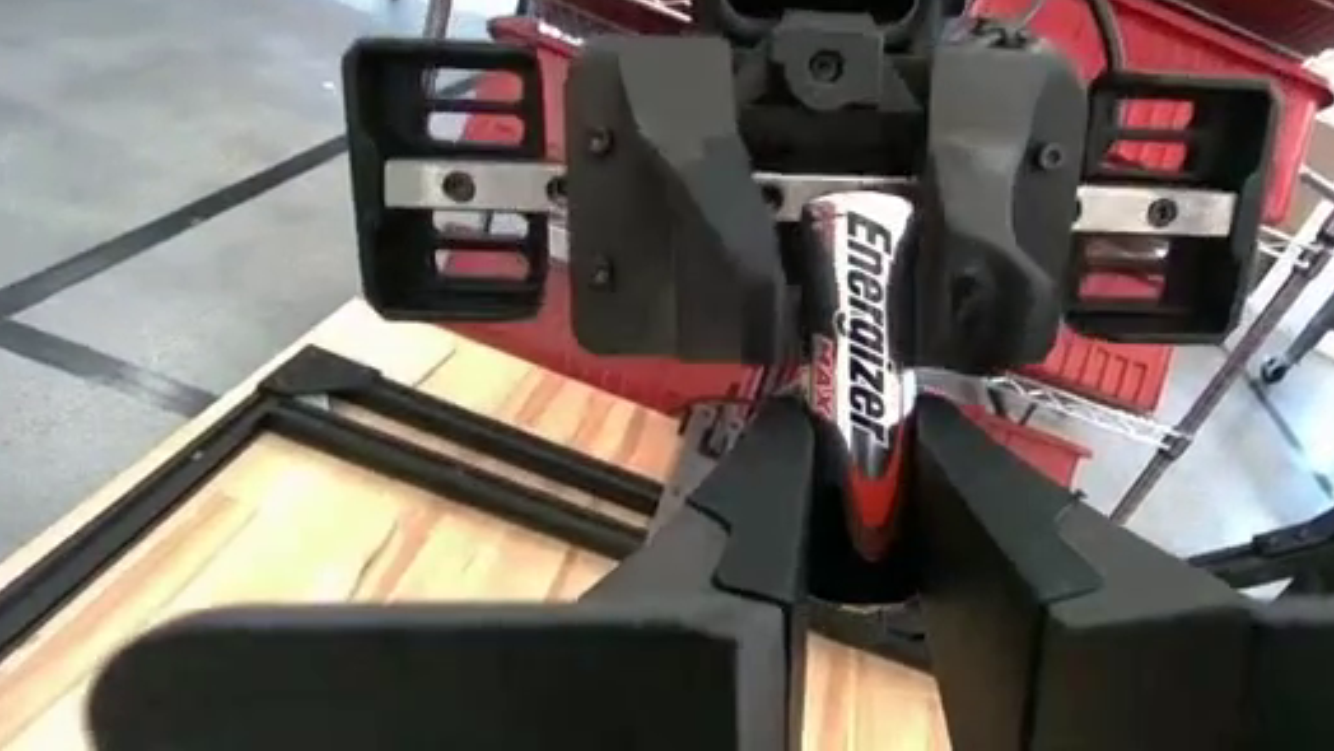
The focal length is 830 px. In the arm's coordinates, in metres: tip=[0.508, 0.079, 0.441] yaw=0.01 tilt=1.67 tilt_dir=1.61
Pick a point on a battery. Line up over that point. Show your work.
Battery: at (859, 355)
Where the gripper would land: (864, 442)
Error right in the picture ≈ -0.007 m
Error up in the picture ≈ -0.008 m, after correcting for the viewing angle (in raw pixels, the point is above the landing spot)
Picture right, in the arm's axes = (cos(yaw), sin(yaw)) = (cos(0.01), sin(0.01)) = (1.000, 0.010)
Picture up, in the arm's axes = (-sin(yaw), cos(yaw)) = (-0.010, 1.000)
Move = error right × picture right + error up × picture up = -0.007 × (1.000, 0.010) + (-0.008) × (-0.010, 1.000) = (-0.007, -0.008) m
New position = tip + move = (0.508, 0.079) + (-0.007, -0.008) = (0.501, 0.071) m
Distance to move = √((-0.007)² + (-0.008)²) = 0.011 m
Lined up already (within 0.02 m)? 0.011 < 0.02, so yes
